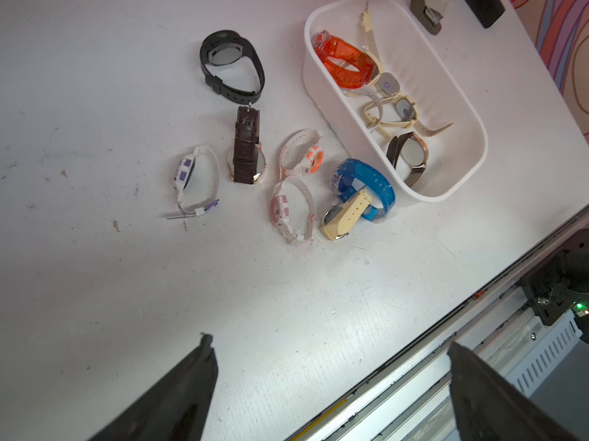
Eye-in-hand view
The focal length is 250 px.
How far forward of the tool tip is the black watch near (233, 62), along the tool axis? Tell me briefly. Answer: About 11.2 in along the axis.
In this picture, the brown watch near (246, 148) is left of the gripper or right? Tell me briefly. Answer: Going by the photo, left.
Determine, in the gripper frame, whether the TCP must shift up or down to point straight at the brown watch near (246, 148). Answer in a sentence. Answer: Go up.
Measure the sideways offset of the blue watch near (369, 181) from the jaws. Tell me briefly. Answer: Around 1.7 in right.
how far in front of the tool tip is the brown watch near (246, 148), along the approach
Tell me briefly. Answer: Approx. 6.8 in.
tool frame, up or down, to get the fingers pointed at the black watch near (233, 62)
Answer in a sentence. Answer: Move up.
